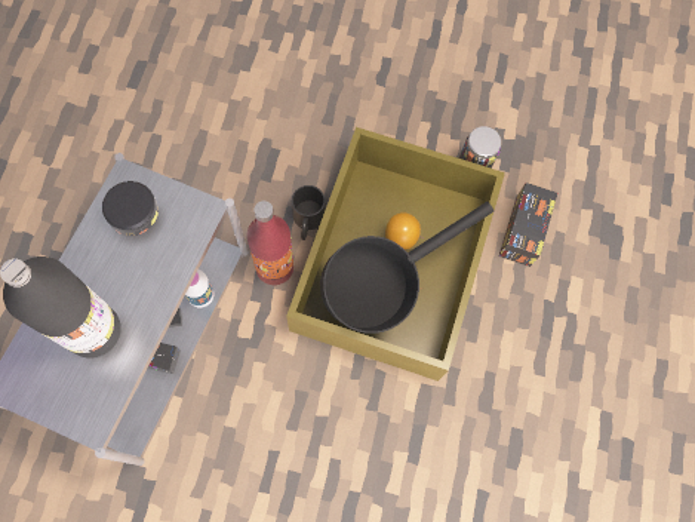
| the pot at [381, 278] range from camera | 1.36 m |
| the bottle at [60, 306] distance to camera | 0.90 m |
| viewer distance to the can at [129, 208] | 1.16 m |
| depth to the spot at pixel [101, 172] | 1.49 m |
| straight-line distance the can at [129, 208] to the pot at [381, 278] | 0.48 m |
